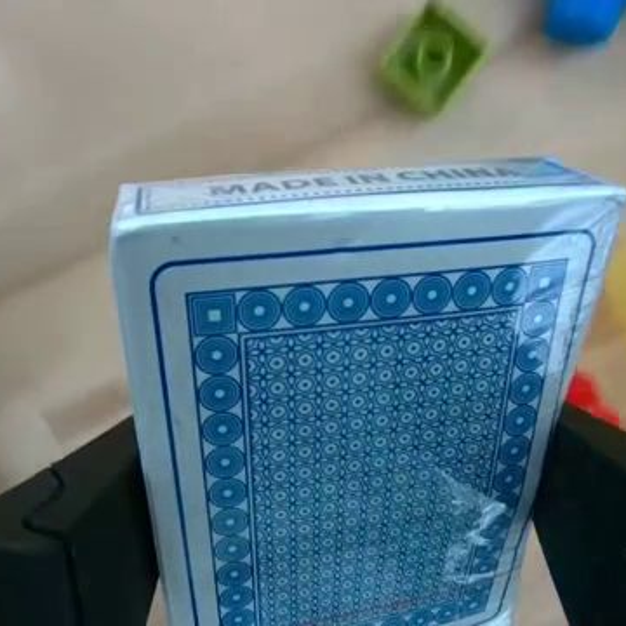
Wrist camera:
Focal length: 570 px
What is the fingertip distance to the glossy blue-patterned card pack? Measure in cm.
3.3 centimeters

